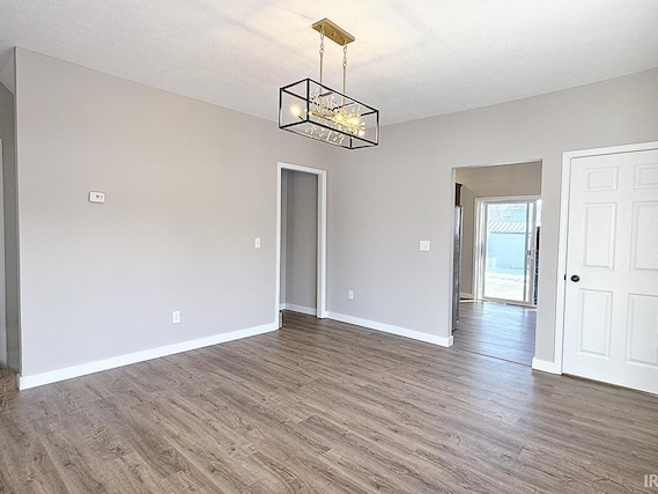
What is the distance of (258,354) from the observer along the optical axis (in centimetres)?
404

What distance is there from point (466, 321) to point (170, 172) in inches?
184

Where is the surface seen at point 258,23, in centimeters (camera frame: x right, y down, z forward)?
(-48, -153, 253)

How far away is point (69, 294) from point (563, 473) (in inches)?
153

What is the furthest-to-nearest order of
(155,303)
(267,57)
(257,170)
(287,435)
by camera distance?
(257,170)
(155,303)
(267,57)
(287,435)

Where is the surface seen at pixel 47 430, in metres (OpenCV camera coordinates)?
(-1.89, 1.23, 2.46)

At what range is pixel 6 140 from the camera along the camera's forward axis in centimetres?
348

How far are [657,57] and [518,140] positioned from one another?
1.18 meters

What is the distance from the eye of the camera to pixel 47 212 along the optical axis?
122 inches

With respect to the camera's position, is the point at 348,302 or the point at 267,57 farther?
the point at 348,302

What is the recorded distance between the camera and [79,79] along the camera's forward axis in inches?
127

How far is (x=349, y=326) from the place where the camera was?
5.27 m

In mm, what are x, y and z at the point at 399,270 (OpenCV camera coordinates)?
(927, 304, 4885)

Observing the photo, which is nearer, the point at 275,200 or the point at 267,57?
the point at 267,57

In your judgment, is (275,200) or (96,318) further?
(275,200)

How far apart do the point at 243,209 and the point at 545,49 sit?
11.1 ft

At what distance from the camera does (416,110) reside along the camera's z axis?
14.1 ft

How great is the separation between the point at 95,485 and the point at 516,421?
8.86 feet

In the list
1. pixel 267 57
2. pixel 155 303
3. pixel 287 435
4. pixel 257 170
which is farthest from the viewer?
pixel 257 170

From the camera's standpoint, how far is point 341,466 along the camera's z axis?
2.15 m

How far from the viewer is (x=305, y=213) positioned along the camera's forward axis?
613 cm

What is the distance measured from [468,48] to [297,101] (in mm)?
1945

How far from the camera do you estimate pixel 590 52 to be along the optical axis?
113 inches
